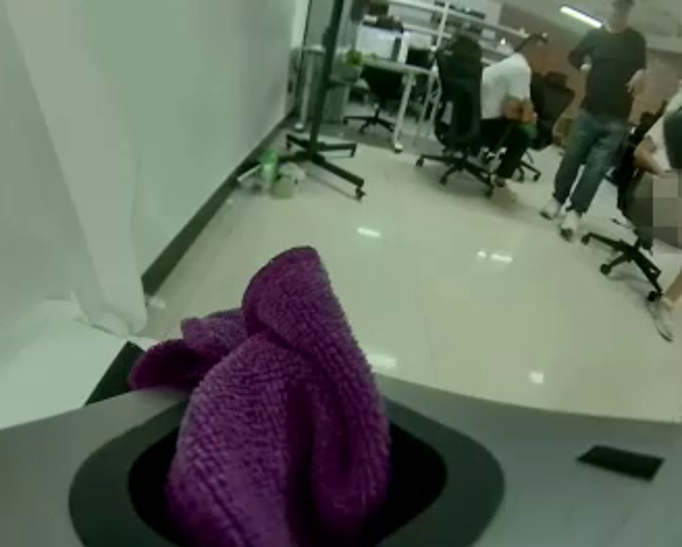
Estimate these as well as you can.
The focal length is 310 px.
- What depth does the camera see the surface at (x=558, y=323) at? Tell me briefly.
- About 1.33 m from the camera.
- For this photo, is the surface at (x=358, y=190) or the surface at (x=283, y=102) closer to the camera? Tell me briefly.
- It's the surface at (x=358, y=190).
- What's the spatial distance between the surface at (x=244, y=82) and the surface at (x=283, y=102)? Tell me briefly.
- Close to 1.21 m.
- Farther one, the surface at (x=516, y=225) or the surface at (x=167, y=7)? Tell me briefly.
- The surface at (x=516, y=225) is the more distant one.
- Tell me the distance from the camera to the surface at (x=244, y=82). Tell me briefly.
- It's roughly 1.24 m from the lens.
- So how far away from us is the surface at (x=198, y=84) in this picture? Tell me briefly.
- That's 0.82 m.
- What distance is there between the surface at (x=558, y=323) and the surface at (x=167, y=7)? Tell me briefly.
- Best guess: 1.83 m.
